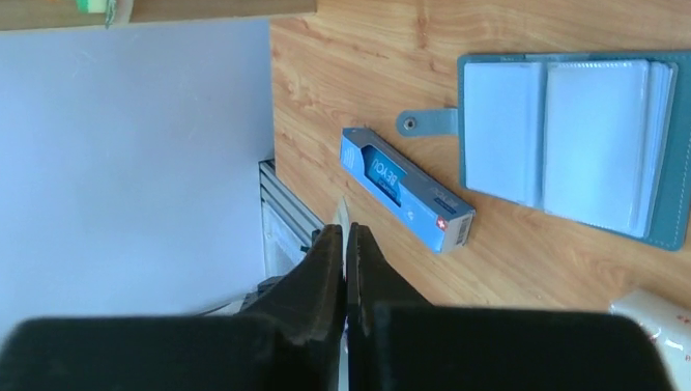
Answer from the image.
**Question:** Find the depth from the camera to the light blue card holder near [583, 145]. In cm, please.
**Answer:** Estimated at 25.9 cm.

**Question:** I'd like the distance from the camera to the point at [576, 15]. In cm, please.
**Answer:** 25.3 cm from the camera.

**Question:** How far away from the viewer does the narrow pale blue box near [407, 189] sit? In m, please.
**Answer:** 0.382 m from the camera.

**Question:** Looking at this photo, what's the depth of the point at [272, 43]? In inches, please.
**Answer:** 24.5 in, roughly.

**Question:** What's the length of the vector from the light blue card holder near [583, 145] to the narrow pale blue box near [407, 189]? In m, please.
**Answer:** My estimate is 0.152 m.

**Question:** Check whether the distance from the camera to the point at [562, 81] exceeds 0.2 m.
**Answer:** Yes

